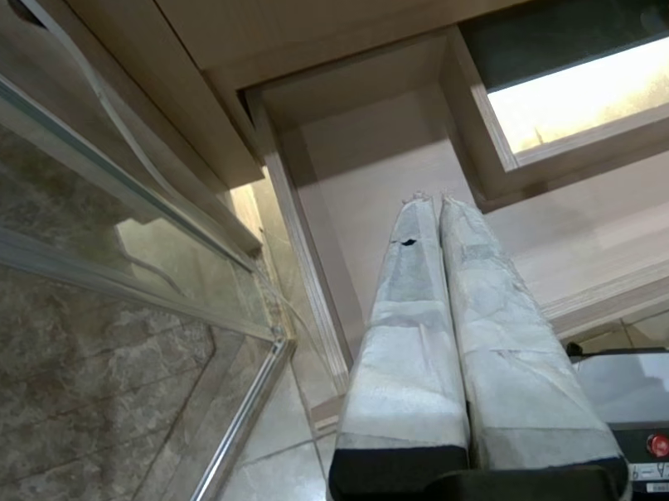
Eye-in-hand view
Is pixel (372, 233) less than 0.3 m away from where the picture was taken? nope
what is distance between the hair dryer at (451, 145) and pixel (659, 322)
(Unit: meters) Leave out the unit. not visible
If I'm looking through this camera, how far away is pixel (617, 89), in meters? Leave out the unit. 0.759
